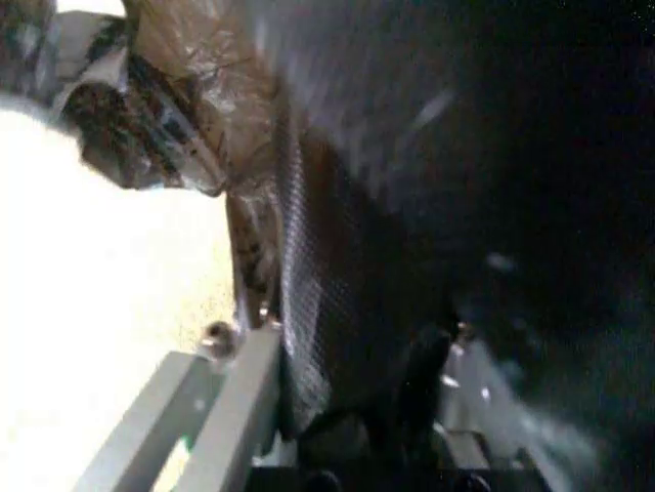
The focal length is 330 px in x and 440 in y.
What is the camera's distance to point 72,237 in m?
0.299

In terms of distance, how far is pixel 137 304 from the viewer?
0.305 m

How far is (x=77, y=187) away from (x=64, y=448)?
17.3cm

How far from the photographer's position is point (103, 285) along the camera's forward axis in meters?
0.300

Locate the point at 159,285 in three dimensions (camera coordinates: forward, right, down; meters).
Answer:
(0.311, -0.159, 0.026)

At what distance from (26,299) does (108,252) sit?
0.070 metres

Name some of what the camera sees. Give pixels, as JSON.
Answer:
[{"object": "glossy bag", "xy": [210, 77]}]

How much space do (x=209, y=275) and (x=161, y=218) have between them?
0.203 ft

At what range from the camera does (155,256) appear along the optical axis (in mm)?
314

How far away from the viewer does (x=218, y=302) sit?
32.1 centimetres

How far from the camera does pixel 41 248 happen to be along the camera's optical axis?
11.50 inches

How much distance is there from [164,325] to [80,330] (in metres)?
0.070

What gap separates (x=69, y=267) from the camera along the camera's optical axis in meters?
0.295

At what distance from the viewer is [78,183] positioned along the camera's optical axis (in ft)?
1.002

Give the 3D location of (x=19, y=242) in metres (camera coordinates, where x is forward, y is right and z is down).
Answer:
(0.288, -0.271, -0.004)
